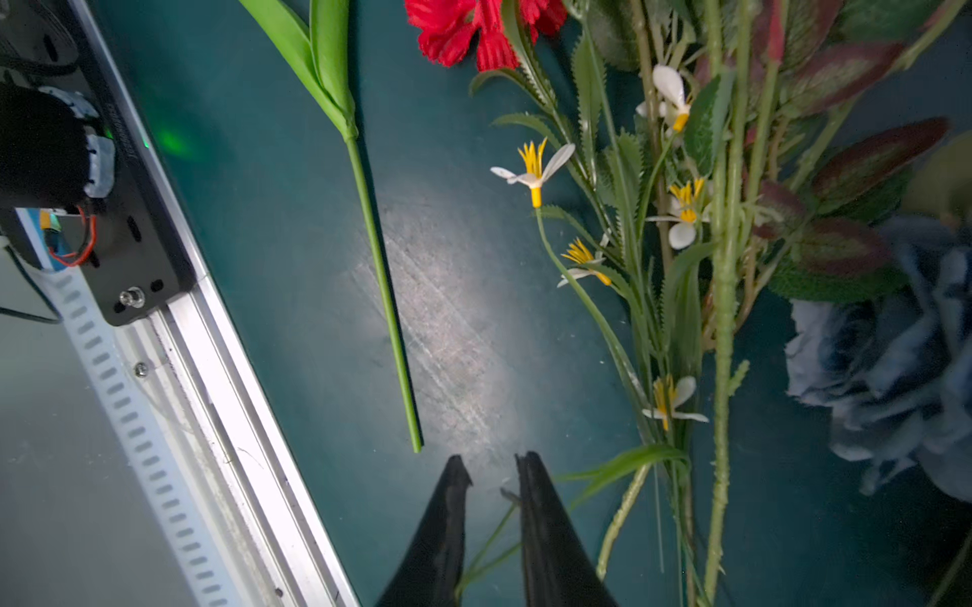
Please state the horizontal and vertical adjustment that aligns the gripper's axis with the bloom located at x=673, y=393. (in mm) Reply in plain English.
The in-plane displacement from the gripper axis to the bloom located at x=673, y=393 amounts to 87 millimeters right and 24 millimeters down.
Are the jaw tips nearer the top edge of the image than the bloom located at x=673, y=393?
No.
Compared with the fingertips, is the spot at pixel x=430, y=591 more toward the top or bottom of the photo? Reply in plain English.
The spot at pixel x=430, y=591 is nearer the bottom of the photo than the fingertips.
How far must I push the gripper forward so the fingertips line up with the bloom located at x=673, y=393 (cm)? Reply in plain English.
Depth-wise, along the approach, the bloom located at x=673, y=393 lies in front of the fingers by 6.1 centimeters.
